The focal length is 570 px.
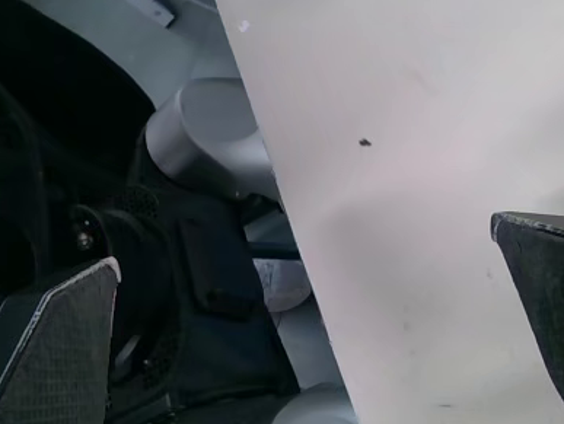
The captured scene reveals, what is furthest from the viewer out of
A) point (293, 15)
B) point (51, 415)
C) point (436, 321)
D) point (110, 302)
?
point (293, 15)

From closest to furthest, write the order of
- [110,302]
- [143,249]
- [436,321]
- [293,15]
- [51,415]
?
1. [51,415]
2. [110,302]
3. [436,321]
4. [293,15]
5. [143,249]

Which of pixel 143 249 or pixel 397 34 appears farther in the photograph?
pixel 143 249

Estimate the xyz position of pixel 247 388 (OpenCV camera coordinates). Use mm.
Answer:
(-20, 98, 315)

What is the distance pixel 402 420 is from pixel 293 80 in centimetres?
11.5

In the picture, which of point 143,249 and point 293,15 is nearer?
point 293,15

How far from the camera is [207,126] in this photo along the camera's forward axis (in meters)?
0.372

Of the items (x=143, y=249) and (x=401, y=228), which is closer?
(x=401, y=228)

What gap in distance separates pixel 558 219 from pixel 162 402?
0.232 meters

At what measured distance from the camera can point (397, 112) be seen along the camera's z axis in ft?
0.563

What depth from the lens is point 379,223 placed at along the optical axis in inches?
6.40

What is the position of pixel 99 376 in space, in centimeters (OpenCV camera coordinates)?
(-3.0, 2.7, 9.2)

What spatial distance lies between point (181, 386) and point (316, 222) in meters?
0.152

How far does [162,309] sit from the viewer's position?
0.297m

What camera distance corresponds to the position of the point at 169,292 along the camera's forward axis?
30.5cm

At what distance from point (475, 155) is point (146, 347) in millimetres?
202

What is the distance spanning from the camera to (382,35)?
18.3cm

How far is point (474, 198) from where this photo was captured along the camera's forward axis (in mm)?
150

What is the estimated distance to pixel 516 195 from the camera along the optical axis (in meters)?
0.144

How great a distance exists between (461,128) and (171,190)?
0.242 meters

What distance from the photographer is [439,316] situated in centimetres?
14.5

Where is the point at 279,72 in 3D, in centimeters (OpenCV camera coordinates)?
(-0.1, -5.0, 20.3)

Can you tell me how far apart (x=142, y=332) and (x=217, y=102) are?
0.554 ft
